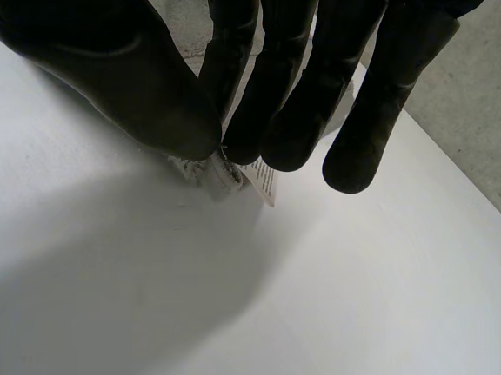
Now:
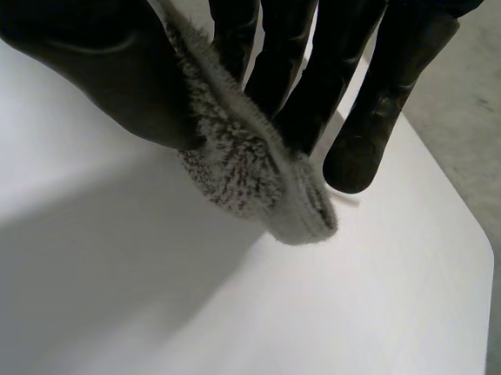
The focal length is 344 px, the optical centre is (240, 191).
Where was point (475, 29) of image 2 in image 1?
[500, 47]
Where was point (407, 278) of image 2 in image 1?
[482, 313]
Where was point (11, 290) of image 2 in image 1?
[9, 326]
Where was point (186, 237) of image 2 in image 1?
[227, 261]
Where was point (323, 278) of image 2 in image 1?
[390, 312]
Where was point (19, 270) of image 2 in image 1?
[21, 299]
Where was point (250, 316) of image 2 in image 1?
[313, 360]
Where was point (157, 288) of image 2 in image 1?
[197, 324]
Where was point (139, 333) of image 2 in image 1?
out of view
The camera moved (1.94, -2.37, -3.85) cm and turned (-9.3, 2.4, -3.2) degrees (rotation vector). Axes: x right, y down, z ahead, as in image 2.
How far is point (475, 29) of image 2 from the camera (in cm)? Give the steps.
Match in image 1: (500, 47)
Lens distortion: small
With the camera's turn undone = (500, 47) rotated by (9.3, -2.4, 3.2) degrees = (507, -2)
Parallax in x = 507 − 475 = 32 px
Pixels from centre = 507 − 240 = 267 px
Depth = (focal length × move right − pixels from centre × move ahead) / parallax = (344 × 1.94 − 267 × (-3.85)) / 32 = (667.36 − (-1027.95)) / 32 = 1695.31 / 32 = 53.0 cm
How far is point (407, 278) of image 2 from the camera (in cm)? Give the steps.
Match in image 1: (482, 313)
Lens distortion: small
With the camera's turn undone = (482, 313) rotated by (9.3, -2.4, 3.2) degrees = (446, 262)
Parallax in x = 446 − 407 = 39 px
Pixels from centre = 446 − 240 = 206 px
Depth = (focal length × move right − pixels from centre × move ahead) / parallax = (344 × 1.94 − 206 × (-3.85)) / 39 = (667.36 − (-793.1)) / 39 = 1460.46 / 39 = 37.4 cm
